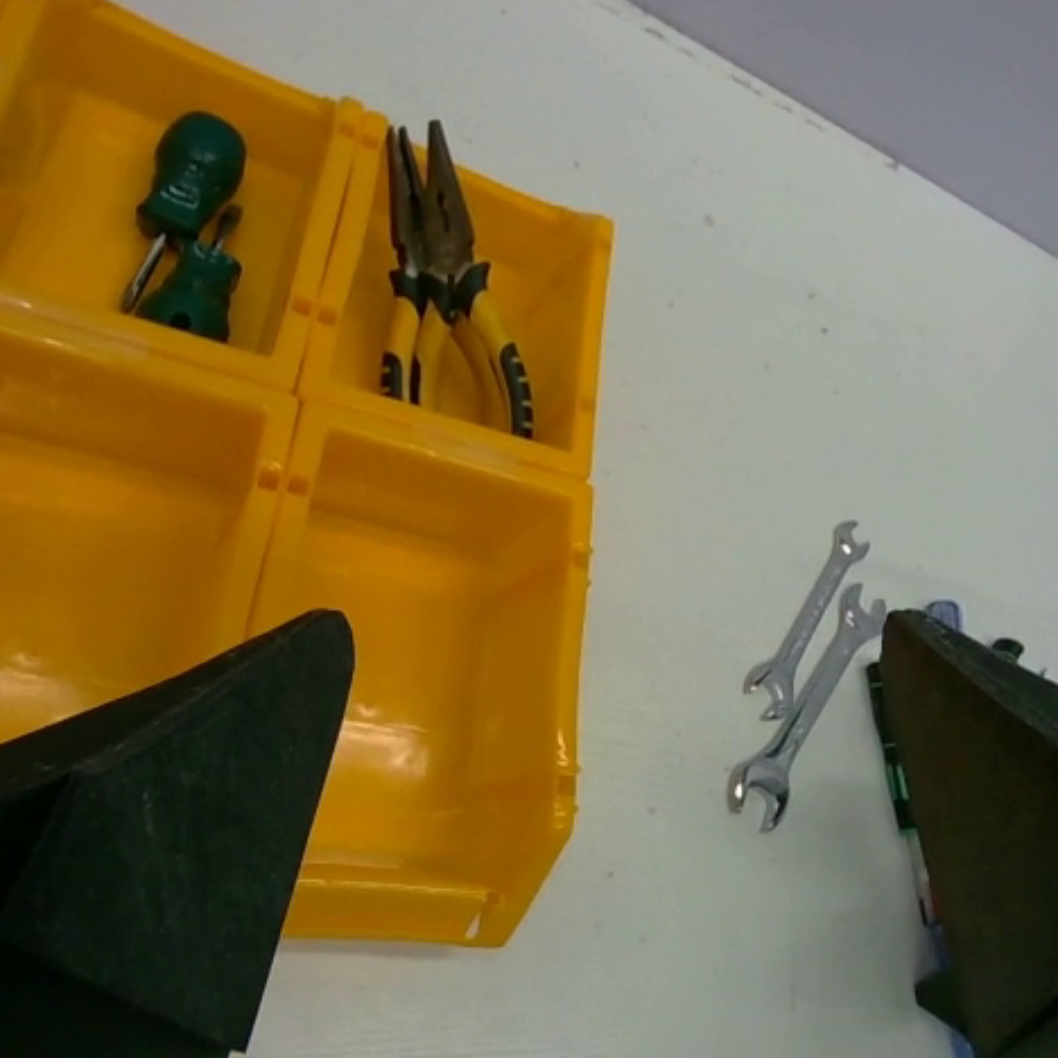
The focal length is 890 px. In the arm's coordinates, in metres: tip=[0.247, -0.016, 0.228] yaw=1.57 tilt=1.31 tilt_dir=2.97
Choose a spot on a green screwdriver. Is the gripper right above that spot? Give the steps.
Green screwdriver: pixel (191, 202)
Where the gripper would land: (299, 765)
Error right in the image ≈ -0.078 m
Error up in the image ≈ 0.221 m
Image right, in the arm's axes = (cos(yaw), sin(yaw)) = (cos(1.57), sin(1.57)) = (0.001, 1.000)
Image up, in the arm's axes = (-sin(yaw), cos(yaw)) = (-1.000, 0.001)
Move = error right × image right + error up × image up = -0.078 × (0.001, 1.000) + 0.221 × (-1.000, 0.001) = (-0.221, -0.078) m
Target = tip + move = (0.247, -0.016) + (-0.221, -0.078) = (0.026, -0.094) m
Length of the move = √((-0.221)² + (-0.078)²) = 0.234 m
Lined up (within 0.02 m)? 0.234 ≥ 0.02, so no
